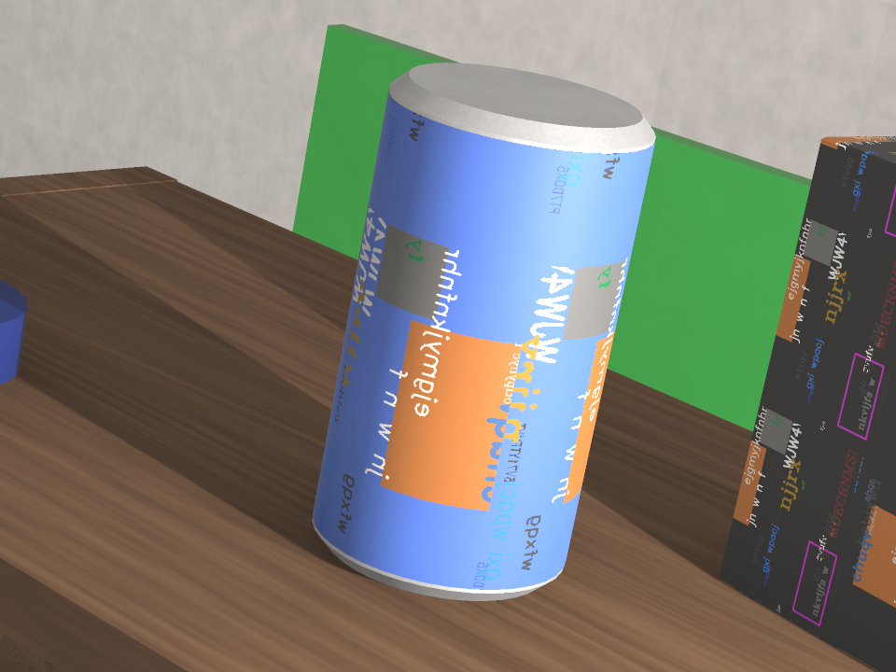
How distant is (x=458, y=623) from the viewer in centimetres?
60.5

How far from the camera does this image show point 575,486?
0.62m

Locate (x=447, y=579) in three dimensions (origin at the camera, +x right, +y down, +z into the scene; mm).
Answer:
(0, 59, 612)

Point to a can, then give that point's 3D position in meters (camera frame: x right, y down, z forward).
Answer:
(480,329), at (0.008, -0.002, 0.592)

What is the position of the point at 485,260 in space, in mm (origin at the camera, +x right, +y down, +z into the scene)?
(9, -18, 588)

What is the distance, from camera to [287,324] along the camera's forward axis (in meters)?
0.80

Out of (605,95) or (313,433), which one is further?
(313,433)

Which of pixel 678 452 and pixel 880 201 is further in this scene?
pixel 678 452

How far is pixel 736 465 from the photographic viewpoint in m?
0.75

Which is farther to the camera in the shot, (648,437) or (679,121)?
(679,121)

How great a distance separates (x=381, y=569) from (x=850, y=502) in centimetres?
11.9

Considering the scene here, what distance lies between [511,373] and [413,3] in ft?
14.32

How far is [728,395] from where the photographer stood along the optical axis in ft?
5.78

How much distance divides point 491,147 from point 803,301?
0.335 feet

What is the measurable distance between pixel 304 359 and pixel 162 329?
4.5 centimetres

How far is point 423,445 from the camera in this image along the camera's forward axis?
60.3cm

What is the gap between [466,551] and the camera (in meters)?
0.61

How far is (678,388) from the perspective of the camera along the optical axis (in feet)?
5.86
